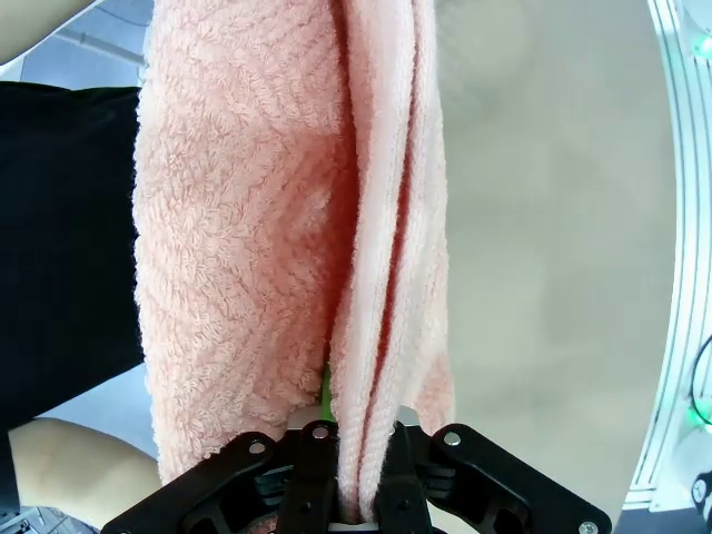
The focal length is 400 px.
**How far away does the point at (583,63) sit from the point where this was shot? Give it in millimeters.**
398

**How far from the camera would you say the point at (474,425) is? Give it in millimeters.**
487

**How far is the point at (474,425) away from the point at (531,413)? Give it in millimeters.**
76

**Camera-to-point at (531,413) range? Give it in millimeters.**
462

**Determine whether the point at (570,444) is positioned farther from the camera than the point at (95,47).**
No.

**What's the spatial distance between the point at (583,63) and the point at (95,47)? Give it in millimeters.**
2103

